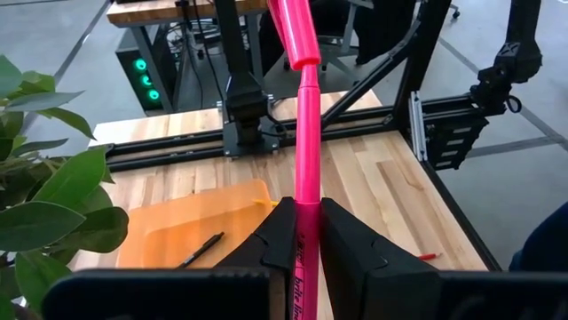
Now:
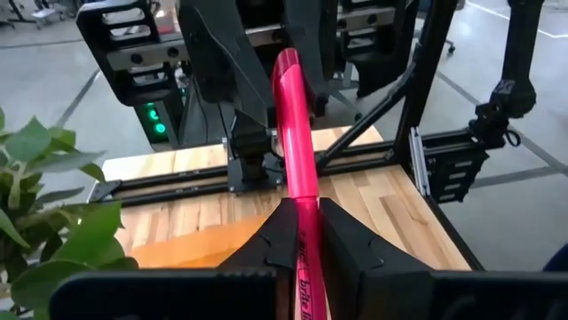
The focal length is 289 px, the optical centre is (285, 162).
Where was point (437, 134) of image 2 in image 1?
[438, 100]
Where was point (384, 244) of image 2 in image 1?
on the gripper
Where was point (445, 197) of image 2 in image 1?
[441, 164]
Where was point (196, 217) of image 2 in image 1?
[191, 181]
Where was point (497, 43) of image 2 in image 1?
[504, 7]
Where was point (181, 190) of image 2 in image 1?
[175, 154]
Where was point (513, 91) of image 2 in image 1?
[518, 53]
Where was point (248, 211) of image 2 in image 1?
[244, 175]
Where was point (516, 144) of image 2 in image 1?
[516, 110]
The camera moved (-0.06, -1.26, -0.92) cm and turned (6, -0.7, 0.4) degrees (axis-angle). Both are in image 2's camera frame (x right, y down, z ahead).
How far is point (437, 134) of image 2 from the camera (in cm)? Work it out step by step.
Same point in image 1: (438, 100)
Lens distortion: small
With the camera's turn undone = (438, 100) rotated by (-6, 0.7, -0.4) degrees = (440, 130)
Disparity in y = 130 - 134 = -4 px, too small to triangulate
Depth by eye ≈ 75.3 cm
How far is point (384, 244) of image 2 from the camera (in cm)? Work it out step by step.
Same point in image 1: it moves with the camera, so can't triangulate
Depth by eye ≈ 7.0 cm
